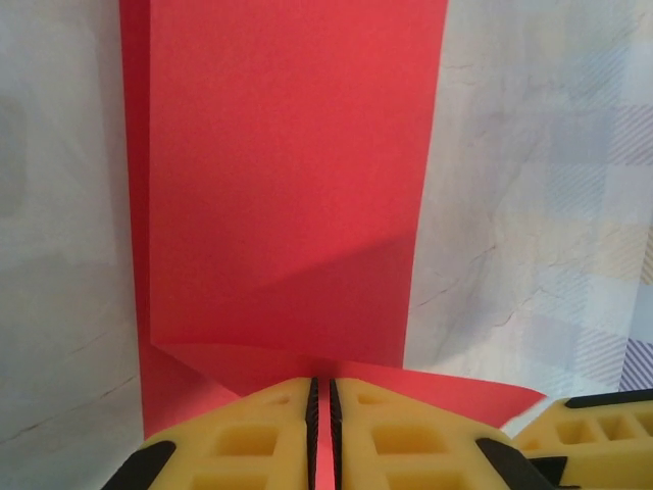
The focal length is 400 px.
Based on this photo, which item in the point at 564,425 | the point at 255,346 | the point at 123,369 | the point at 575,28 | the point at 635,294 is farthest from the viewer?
the point at 635,294

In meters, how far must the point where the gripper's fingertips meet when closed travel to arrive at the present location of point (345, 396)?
0.017

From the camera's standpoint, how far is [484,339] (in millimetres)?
207

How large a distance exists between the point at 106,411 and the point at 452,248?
0.451 ft

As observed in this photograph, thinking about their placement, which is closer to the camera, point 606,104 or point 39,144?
point 39,144

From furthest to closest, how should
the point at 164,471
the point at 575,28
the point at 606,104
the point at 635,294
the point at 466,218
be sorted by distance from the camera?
the point at 635,294, the point at 606,104, the point at 575,28, the point at 466,218, the point at 164,471

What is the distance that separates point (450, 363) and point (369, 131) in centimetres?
11.9

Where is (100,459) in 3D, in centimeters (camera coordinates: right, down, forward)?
(-4.6, 4.4, 8.2)

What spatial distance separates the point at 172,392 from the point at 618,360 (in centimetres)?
62.4

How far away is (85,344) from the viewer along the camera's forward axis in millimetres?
77

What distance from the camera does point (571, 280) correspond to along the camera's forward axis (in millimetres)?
307

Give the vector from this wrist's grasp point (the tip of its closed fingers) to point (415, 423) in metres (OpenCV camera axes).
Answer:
(0.016, -0.005, -0.024)

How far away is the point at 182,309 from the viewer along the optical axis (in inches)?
3.50

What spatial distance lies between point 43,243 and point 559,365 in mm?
364

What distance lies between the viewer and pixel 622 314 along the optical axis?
1.631ft

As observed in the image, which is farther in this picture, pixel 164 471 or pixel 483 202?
pixel 483 202

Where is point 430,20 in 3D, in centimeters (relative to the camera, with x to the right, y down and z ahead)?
(3.7, -7.6, 13.3)

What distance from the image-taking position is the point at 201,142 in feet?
0.283

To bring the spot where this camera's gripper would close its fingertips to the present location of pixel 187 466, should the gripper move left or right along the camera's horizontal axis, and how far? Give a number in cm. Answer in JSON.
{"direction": "left", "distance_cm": 2.0}

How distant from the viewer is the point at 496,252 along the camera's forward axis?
7.93 inches

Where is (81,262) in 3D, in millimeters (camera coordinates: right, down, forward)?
(-45, 3, 74)

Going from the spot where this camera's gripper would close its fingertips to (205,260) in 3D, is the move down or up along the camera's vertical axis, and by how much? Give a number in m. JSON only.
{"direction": "up", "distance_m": 0.032}

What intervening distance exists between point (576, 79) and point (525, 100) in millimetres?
79

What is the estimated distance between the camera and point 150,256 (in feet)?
0.270

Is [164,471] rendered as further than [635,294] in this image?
No

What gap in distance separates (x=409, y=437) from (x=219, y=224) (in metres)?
0.059

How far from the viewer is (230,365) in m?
0.098
